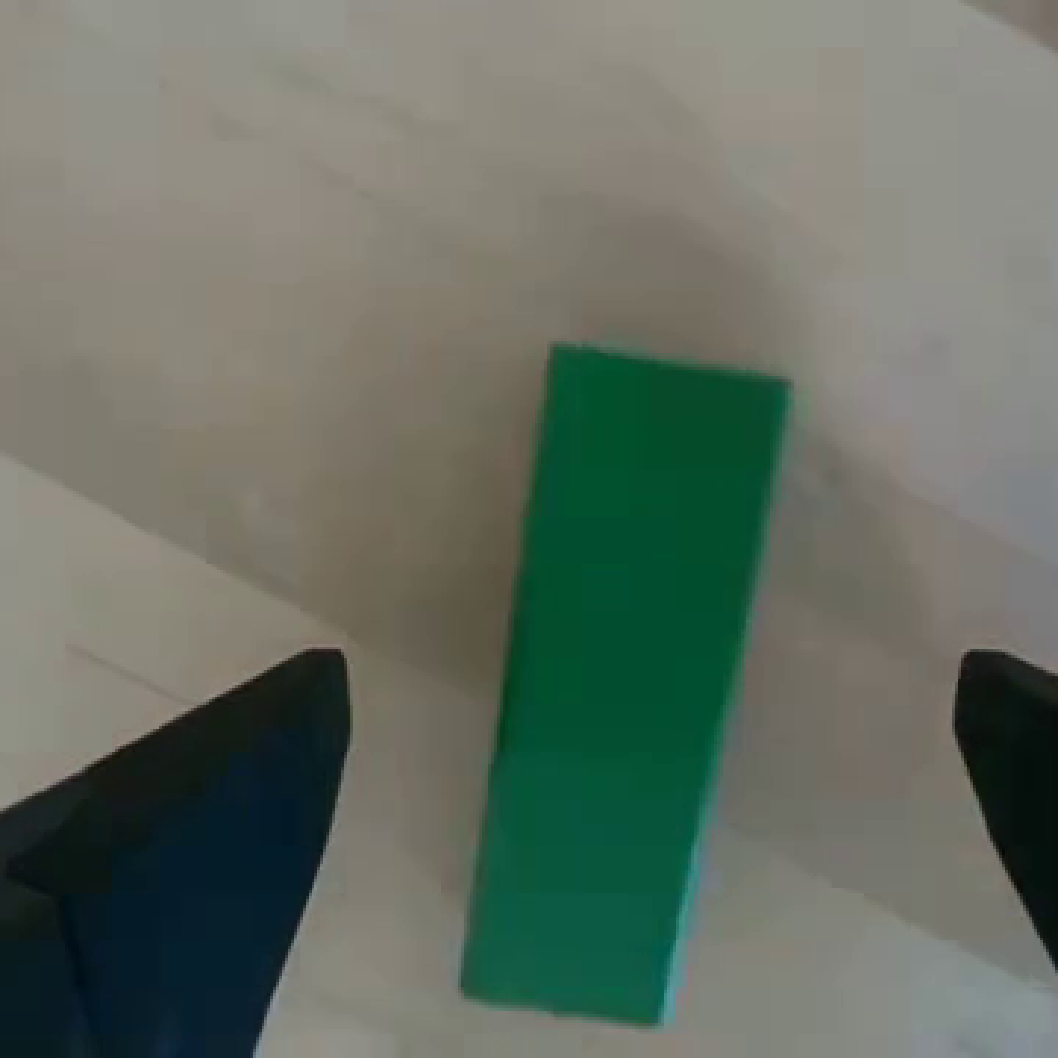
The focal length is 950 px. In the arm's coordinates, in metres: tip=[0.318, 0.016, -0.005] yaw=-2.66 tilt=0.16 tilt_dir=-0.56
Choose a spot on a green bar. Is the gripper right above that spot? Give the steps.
Green bar: at (627, 677)
Going straight down, the gripper lands at: (670, 682)
Gap right in the picture ≈ -0.005 m
Gap up in the picture ≈ 0.005 m
Picture right, in the arm's axes = (cos(yaw), sin(yaw)) = (cos(-2.66), sin(-2.66)) = (-0.886, -0.463)
Picture up, in the arm's axes = (-sin(yaw), cos(yaw)) = (0.463, -0.886)
Move = gap right × picture right + gap up × picture up = -0.005 × (-0.886, -0.463) + 0.005 × (0.463, -0.886) = (0.007, -0.002) m
New position = tip + move = (0.318, 0.016) + (0.007, -0.002) = (0.325, 0.014) m
Length of the move = √(0.007² + (-0.002)²) = 0.007 m
Lined up (within 0.02 m)? 0.007 < 0.02, so yes
